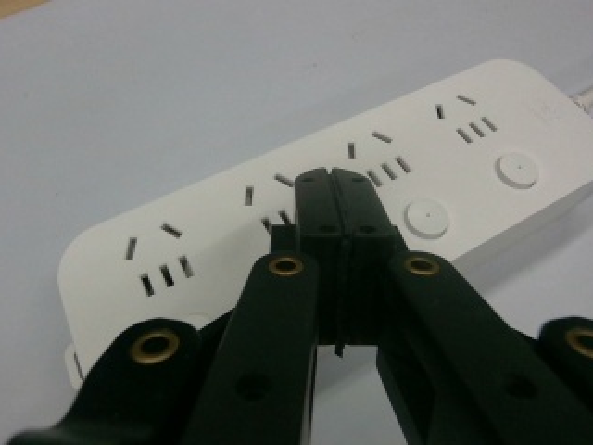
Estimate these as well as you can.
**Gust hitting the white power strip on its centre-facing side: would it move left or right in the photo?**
right

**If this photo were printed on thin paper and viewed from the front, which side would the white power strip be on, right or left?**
right

